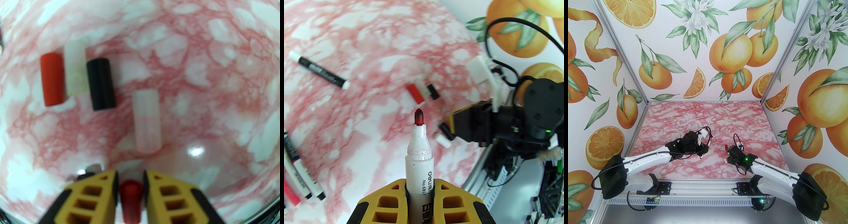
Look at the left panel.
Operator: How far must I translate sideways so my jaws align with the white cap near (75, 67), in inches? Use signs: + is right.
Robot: -1.5
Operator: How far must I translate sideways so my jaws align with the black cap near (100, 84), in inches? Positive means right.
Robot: -0.8
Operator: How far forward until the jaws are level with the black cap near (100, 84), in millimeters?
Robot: 22
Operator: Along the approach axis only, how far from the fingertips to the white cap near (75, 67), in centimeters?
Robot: 3.3
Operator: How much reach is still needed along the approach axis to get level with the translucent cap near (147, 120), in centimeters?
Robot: 1.3
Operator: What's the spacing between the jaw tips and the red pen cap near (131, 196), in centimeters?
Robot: 1.4
